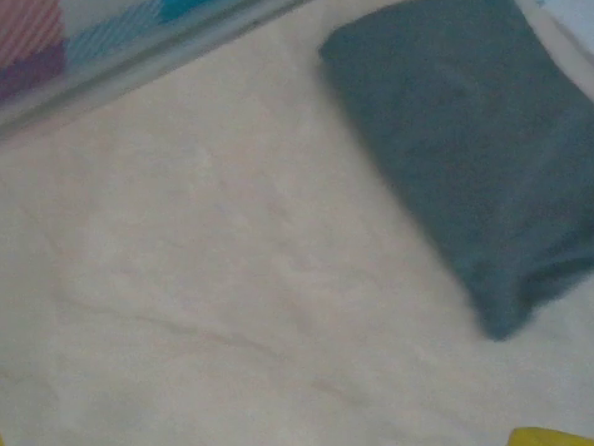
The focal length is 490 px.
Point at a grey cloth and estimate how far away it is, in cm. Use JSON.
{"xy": [529, 193], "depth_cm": 34.3}
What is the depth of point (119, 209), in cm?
29.8
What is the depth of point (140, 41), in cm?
35.7
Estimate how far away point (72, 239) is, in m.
0.285
